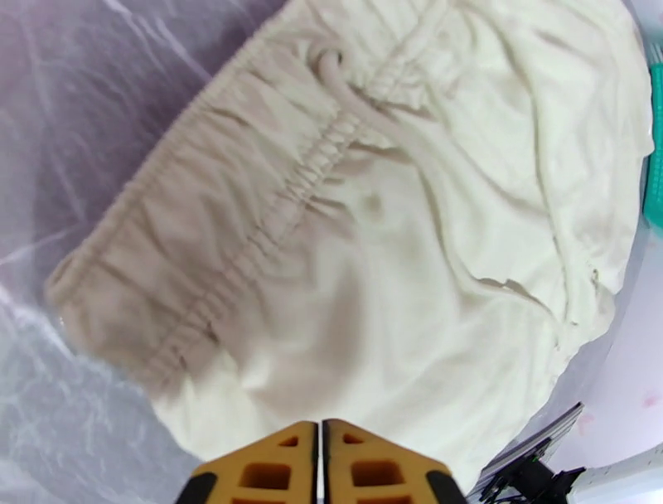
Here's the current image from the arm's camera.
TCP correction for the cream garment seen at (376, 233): 2 cm to the right, then 3 cm up.
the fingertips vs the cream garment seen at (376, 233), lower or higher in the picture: Lower.
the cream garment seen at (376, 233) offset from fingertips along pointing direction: 6 cm.
